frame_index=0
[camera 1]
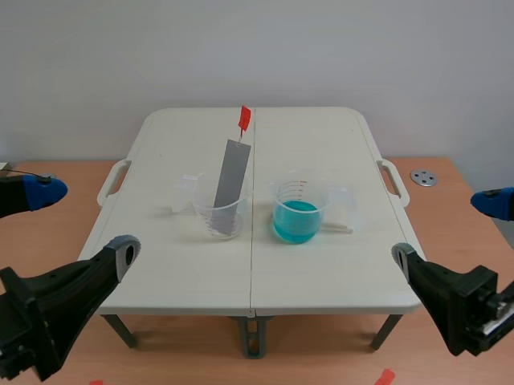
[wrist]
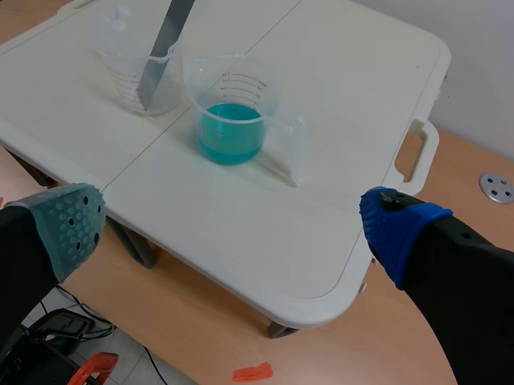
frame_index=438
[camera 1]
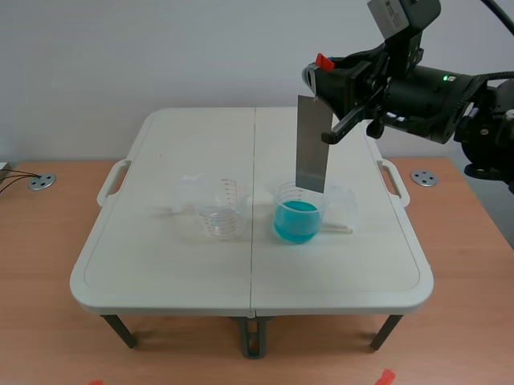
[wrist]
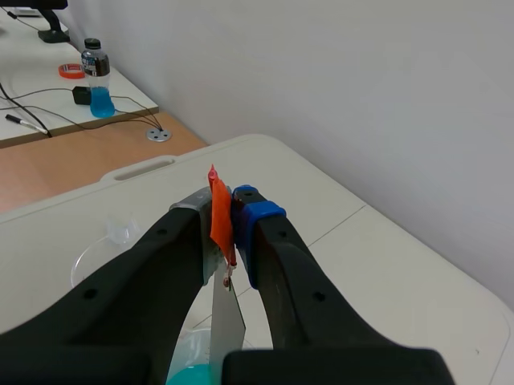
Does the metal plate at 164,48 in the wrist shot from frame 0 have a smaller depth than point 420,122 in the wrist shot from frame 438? Yep
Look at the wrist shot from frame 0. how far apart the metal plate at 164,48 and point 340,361 49.8 cm
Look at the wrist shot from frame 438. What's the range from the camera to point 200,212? 10.5 cm
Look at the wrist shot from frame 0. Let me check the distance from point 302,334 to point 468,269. 47.6 cm
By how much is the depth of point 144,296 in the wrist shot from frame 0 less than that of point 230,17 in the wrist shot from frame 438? 21.0 cm
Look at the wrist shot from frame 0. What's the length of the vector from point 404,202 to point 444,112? 76.3 cm
